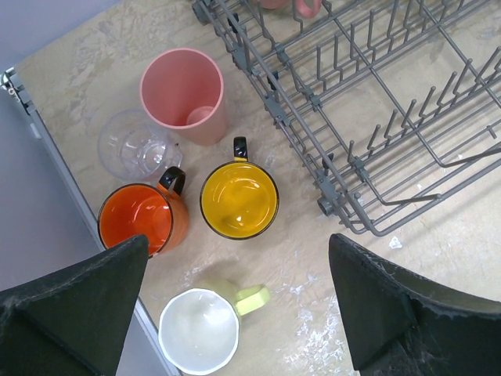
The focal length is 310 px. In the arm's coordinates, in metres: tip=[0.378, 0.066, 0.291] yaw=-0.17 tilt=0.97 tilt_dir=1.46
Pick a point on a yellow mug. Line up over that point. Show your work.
Yellow mug: pixel (239, 195)
Where the gripper would land: (258, 236)
Error right in the picture ≈ -0.031 m
Error up in the picture ≈ 0.055 m
Picture right, in the arm's axes = (cos(yaw), sin(yaw)) = (cos(-0.17), sin(-0.17)) = (0.986, -0.169)
Picture up, in the arm's axes = (-sin(yaw), cos(yaw)) = (0.169, 0.986)
Move = error right × picture right + error up × picture up = -0.031 × (0.986, -0.169) + 0.055 × (0.169, 0.986) = (-0.021, 0.059) m
Goal = tip + move = (0.378, 0.066) + (-0.021, 0.059) = (0.357, 0.125) m
Length of the move = √((-0.021)² + 0.059²) = 0.063 m
Already lined up (within 0.02 m)? 0.063 ≥ 0.02, so no
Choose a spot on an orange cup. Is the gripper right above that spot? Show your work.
Orange cup: pixel (138, 207)
Where the gripper would land: (258, 236)
Error right in the picture ≈ -0.166 m
Error up in the picture ≈ 0.035 m
Picture right, in the arm's axes = (cos(yaw), sin(yaw)) = (cos(-0.17), sin(-0.17)) = (0.986, -0.169)
Picture up, in the arm's axes = (-sin(yaw), cos(yaw)) = (0.169, 0.986)
Move = error right × picture right + error up × picture up = -0.166 × (0.986, -0.169) + 0.035 × (0.169, 0.986) = (-0.158, 0.063) m
Goal = tip + move = (0.378, 0.066) + (-0.158, 0.063) = (0.220, 0.129) m
Length of the move = √((-0.158)² + 0.063²) = 0.170 m
Lined up (within 0.02 m)? 0.170 ≥ 0.02, so no
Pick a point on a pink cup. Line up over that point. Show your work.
Pink cup: pixel (182, 84)
Where the gripper would land: (258, 236)
Error right in the picture ≈ -0.092 m
Error up in the picture ≈ 0.179 m
Picture right, in the arm's axes = (cos(yaw), sin(yaw)) = (cos(-0.17), sin(-0.17)) = (0.986, -0.169)
Picture up, in the arm's axes = (-sin(yaw), cos(yaw)) = (0.169, 0.986)
Move = error right × picture right + error up × picture up = -0.092 × (0.986, -0.169) + 0.179 × (0.169, 0.986) = (-0.060, 0.192) m
Goal = tip + move = (0.378, 0.066) + (-0.060, 0.192) = (0.318, 0.258) m
Length of the move = √((-0.060)² + 0.192²) = 0.201 m
Already lined up (within 0.02 m)? 0.201 ≥ 0.02, so no
